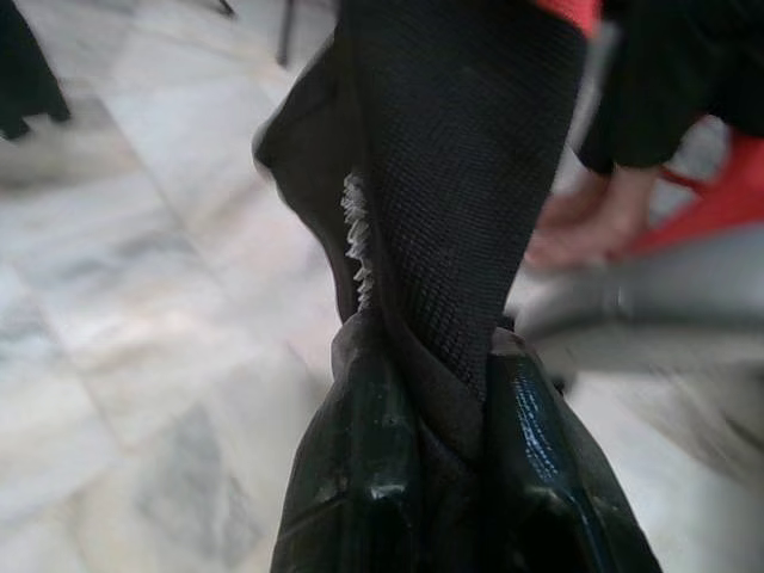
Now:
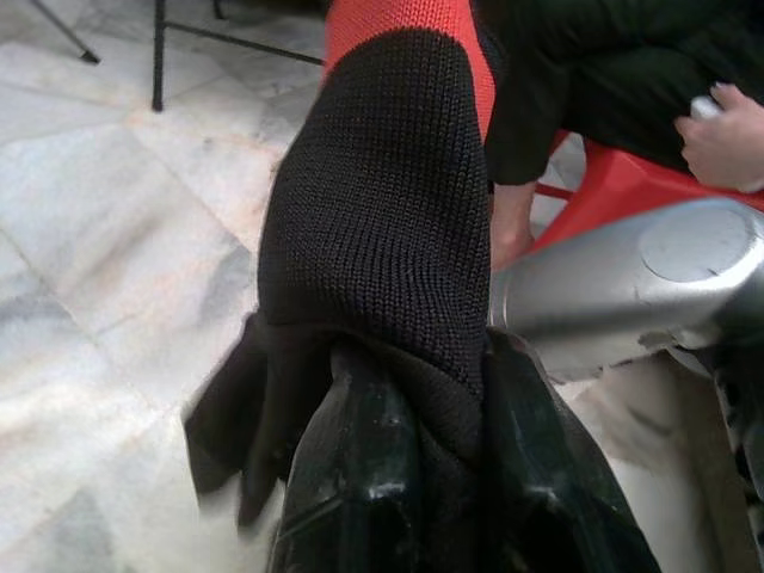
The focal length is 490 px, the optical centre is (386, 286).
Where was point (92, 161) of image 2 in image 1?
[222, 110]
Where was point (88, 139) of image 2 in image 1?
[221, 88]
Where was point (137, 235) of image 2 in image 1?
[257, 183]
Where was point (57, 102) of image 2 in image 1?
[196, 52]
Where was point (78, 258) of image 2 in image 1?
[205, 199]
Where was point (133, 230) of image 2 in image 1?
[253, 178]
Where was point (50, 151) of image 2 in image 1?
[188, 98]
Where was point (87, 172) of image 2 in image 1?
[218, 120]
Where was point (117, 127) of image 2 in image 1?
[246, 78]
